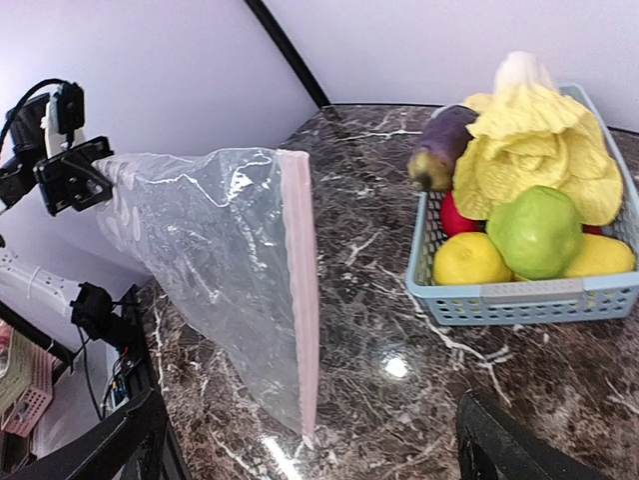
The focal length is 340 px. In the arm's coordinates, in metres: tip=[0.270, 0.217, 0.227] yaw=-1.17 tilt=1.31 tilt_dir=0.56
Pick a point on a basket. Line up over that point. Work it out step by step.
Basket: pixel (606, 297)
Spot straight below the gripper: (446, 472)
Gap right in the picture ~ 0.167 m
Gap up in the picture ~ 0.081 m
Picture right, in the arm's axes = (cos(yaw), sin(yaw)) = (cos(-1.17), sin(-1.17)) = (0.390, -0.921)
Picture up, in the arm's axes = (-sin(yaw), cos(yaw)) = (0.921, 0.390)
Move = gap right * picture right + gap up * picture up = 0.167 * (0.390, -0.921) + 0.081 * (0.921, 0.390) = (0.140, -0.122) m
Target = tip + move = (0.270, 0.217) + (0.140, -0.122) = (0.410, 0.095) m
Distance to move = sqrt(0.140**2 + (-0.122)**2) = 0.186 m
Lined up before moving (within 0.02 m)? 0.186 >= 0.02, so no
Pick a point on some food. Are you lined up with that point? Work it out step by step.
Food: pixel (533, 230)
Spot straight below the gripper: (446, 472)
Gap right in the picture ~ 0.116 m
Gap up in the picture ~ 0.121 m
Picture right, in the arm's axes = (cos(yaw), sin(yaw)) = (cos(-1.17), sin(-1.17)) = (0.390, -0.921)
Picture up, in the arm's axes = (-sin(yaw), cos(yaw)) = (0.921, 0.390)
Move = gap right * picture right + gap up * picture up = 0.116 * (0.390, -0.921) + 0.121 * (0.921, 0.390) = (0.157, -0.060) m
Target = tip + move = (0.270, 0.217) + (0.157, -0.060) = (0.427, 0.157) m
Distance to move = sqrt(0.157**2 + (-0.060)**2) = 0.168 m
Lined up (within 0.02 m)? 0.168 >= 0.02, so no
